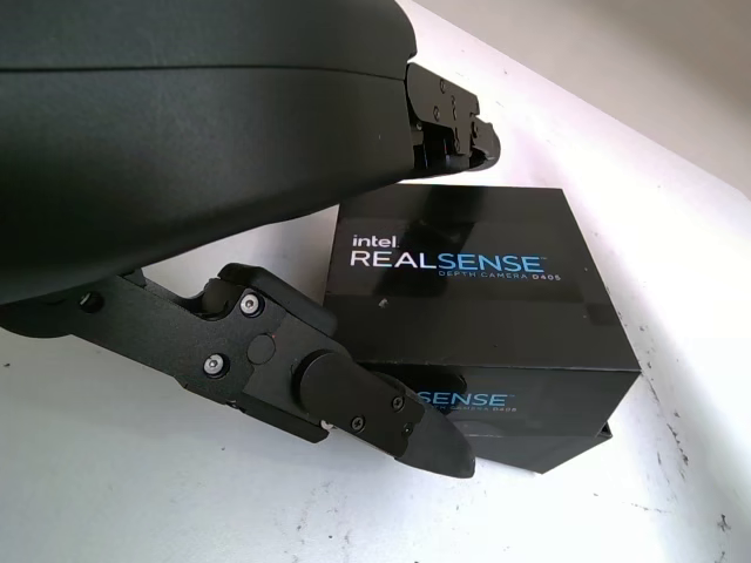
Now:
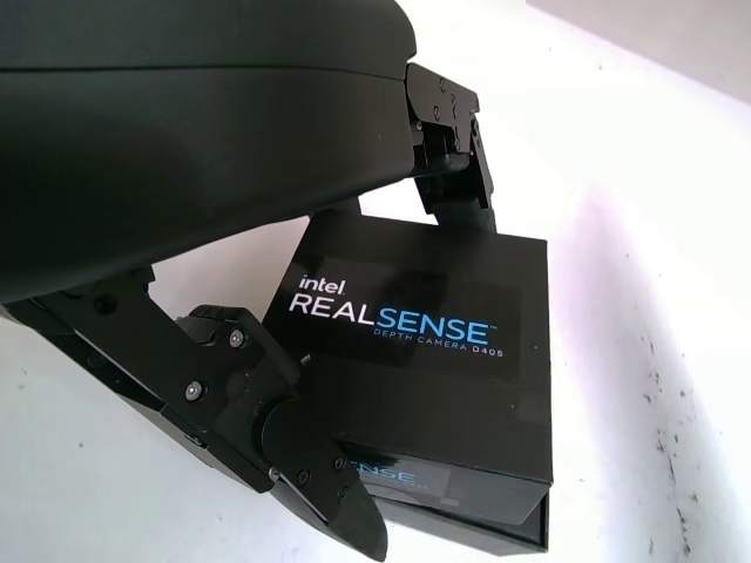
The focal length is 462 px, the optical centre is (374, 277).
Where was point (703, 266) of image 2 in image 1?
[624, 229]
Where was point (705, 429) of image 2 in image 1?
[666, 357]
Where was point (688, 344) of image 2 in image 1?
[633, 288]
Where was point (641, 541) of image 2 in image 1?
[651, 454]
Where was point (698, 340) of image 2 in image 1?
[639, 285]
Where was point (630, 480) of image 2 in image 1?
[627, 401]
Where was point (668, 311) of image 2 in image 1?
[611, 261]
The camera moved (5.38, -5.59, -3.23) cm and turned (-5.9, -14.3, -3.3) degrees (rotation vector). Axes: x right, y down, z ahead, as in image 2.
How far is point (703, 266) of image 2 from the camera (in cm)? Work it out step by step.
Match in image 1: (624, 229)
Lens distortion: small
Without the rotation = (624, 229) rotated by (5.9, 14.3, 3.3) degrees = (812, 187)
Shift in x = 812 - 703 = 109 px
Pixels from centre = 812 - 374 = 438 px
Depth = (focal length * move right - pixels from centre * move ahead) / shift = (462 * 5.38 - 438 * (-3.23)) / 109 = (2485.56 - (-1414.74)) / 109 = 3900.3 / 109 = 35.8 cm
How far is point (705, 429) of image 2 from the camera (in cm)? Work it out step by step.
Match in image 1: (666, 357)
Lens distortion: small
Without the rotation = (666, 357) rotated by (5.9, 14.3, 3.3) degrees = (850, 345)
Shift in x = 850 - 705 = 145 px
Pixels from centre = 850 - 374 = 476 px
Depth = (focal length * move right - pixels from centre * move ahead) / shift = (462 * 5.38 - 476 * (-3.23)) / 145 = (2485.56 - (-1537.48)) / 145 = 4023.04 / 145 = 27.7 cm
